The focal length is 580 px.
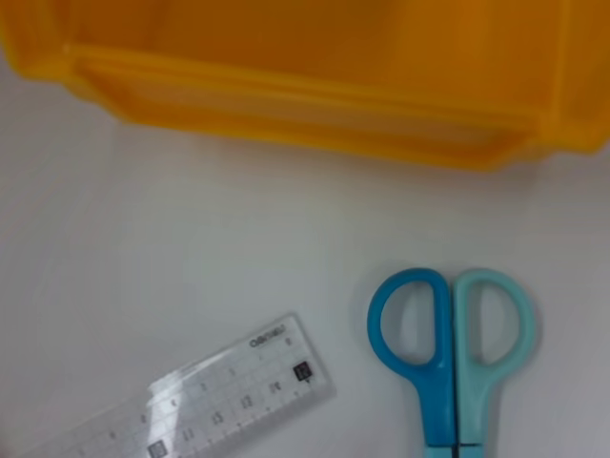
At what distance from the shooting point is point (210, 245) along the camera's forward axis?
193 millimetres

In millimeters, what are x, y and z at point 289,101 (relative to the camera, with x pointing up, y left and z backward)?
(30, 5, -137)

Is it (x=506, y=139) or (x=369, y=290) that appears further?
(x=369, y=290)

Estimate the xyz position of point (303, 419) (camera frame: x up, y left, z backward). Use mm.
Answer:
(-60, 3, -185)

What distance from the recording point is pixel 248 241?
0.633 feet

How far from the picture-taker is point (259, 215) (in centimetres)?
19.4

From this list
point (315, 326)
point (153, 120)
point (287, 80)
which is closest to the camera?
point (287, 80)

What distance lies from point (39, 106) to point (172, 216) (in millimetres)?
60

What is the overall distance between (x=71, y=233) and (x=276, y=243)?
0.068 metres

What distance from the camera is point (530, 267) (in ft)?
0.631

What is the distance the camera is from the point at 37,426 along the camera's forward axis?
0.606 ft

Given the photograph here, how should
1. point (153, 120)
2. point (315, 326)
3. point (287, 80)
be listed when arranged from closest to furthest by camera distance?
point (287, 80) < point (153, 120) < point (315, 326)

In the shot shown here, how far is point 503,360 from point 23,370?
15.4 cm

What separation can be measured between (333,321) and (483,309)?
5.0 centimetres

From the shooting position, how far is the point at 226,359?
187 mm

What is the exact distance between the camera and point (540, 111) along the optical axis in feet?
0.441

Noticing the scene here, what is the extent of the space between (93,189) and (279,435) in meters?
0.101

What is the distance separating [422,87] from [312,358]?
0.097 metres

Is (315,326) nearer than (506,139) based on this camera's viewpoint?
No

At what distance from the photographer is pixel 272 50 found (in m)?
0.195

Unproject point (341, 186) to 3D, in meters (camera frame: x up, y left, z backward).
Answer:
(0.015, -0.010, -0.195)

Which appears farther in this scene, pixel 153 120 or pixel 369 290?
pixel 369 290

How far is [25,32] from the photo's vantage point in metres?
0.129
